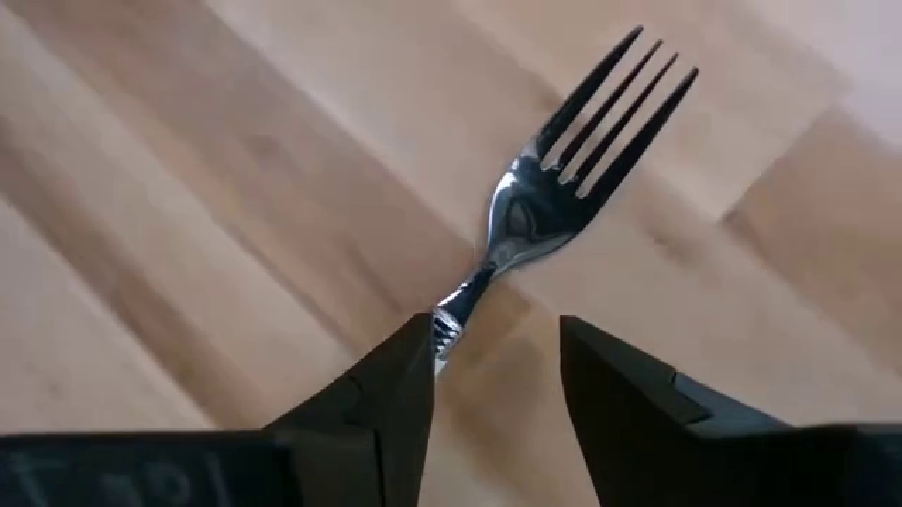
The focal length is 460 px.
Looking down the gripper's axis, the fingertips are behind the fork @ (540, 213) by 1.2 cm.
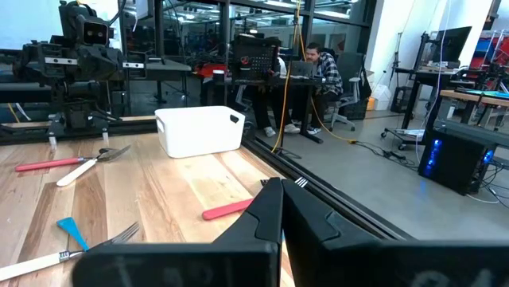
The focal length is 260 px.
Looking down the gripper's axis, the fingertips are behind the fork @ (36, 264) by 11.6 cm.
